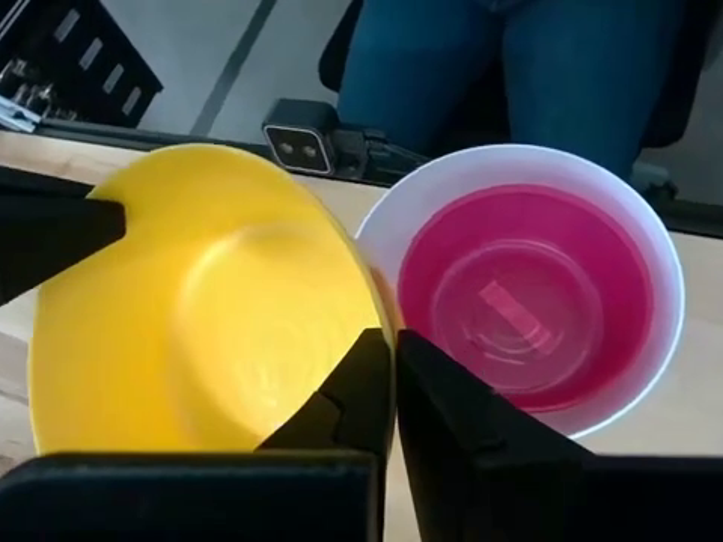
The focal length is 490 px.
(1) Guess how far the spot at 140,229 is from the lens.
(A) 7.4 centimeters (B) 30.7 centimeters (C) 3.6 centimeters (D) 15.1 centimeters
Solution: D
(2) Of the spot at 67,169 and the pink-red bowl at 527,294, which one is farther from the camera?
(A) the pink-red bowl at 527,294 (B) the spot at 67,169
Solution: B
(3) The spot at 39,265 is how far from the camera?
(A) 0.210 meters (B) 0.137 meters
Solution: B
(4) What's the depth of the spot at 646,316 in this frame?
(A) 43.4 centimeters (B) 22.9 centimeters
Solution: B
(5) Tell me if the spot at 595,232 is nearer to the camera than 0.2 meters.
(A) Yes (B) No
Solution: B
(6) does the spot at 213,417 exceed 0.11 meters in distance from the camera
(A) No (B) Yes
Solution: B
